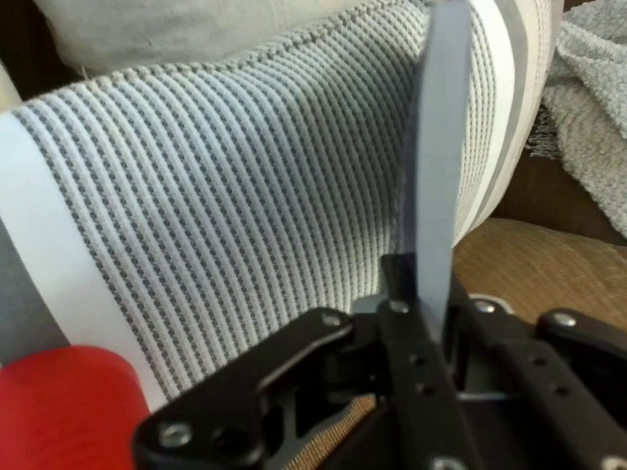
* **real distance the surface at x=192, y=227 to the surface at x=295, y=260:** 6.5 cm
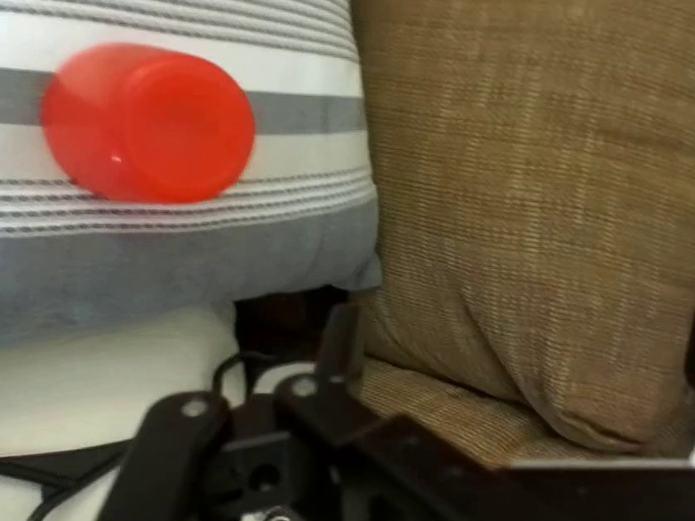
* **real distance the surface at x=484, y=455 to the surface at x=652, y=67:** 29.5 cm
